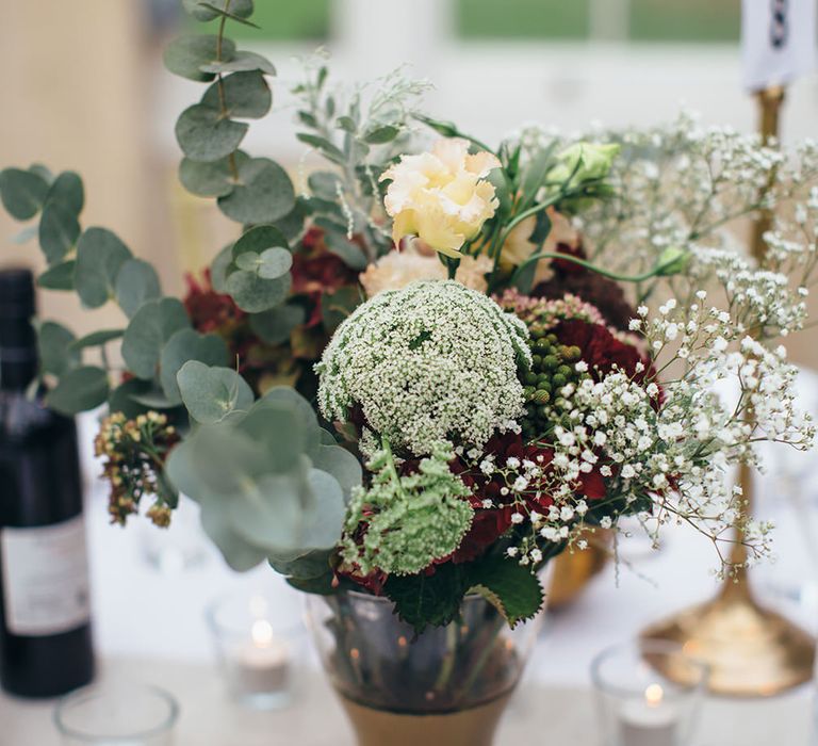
(1) What does the cream rose bud @ (x=441, y=195) measure across? Give it in m. Tell me briefly.
Solution: Close to 0.055 m.
(2) Looking at the picture, what's the actual width of the white lace flower cluster @ (x=427, y=366)? Give it in m. Tell me briefly.
Solution: 0.090 m wide.
(3) Give me the width of the gold candlestick holder @ (x=735, y=611), please. Give it in m. Tell me briefly.
Solution: Around 0.103 m across.
(4) What does the gold candlestick holder @ (x=735, y=611) measure lengthwise? Give it in m. Answer in a sentence.
Solution: It's 0.380 m long.
(5) Tell me the distance from the viewpoint to the gold candlestick holder @ (x=735, y=611). Give it in m. Tell me briefly.
Solution: Maybe 1.011 m.
